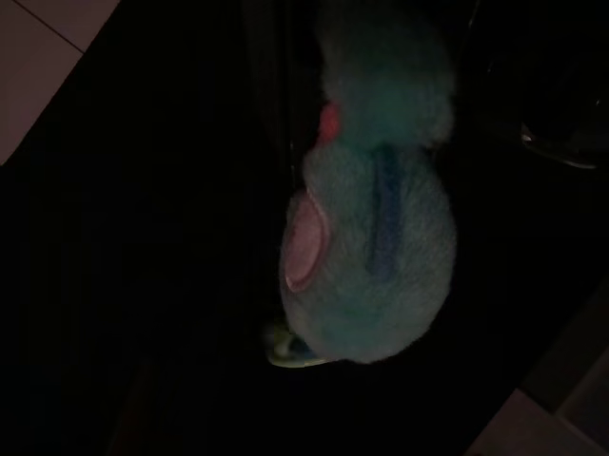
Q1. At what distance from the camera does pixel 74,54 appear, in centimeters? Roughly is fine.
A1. 64 cm.

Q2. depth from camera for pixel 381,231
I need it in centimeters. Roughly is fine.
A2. It's 7 cm away.

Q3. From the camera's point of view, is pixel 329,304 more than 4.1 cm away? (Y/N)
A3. Y.

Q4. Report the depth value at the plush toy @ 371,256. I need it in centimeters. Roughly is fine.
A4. 7 cm from the camera.

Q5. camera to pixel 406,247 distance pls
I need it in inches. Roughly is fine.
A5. Around 3 in.

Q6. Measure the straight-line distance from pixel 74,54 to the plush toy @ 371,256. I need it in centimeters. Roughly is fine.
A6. Straight line: 77 cm.

